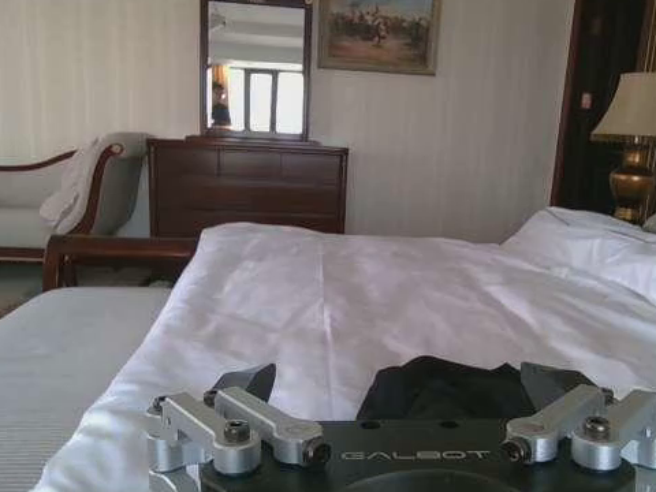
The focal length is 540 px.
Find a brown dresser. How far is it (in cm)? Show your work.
Position in the image: (248, 185)
Opposite edges: (149, 188), (346, 180)
Apparent size = √((346 - 149)² + (188 - 180)²) = 197 px
Actual size ≈ 113.9 cm
Distance = focal length × actual size / apparent size = 540 × 113.9 / 197 = 312.2 cm
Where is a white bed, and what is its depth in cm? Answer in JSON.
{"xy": [383, 297], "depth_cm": 111.5}
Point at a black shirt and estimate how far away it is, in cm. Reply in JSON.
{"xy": [444, 387], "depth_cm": 66.5}
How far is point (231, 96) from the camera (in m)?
3.47
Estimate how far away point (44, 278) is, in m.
1.64
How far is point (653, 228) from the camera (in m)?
2.34
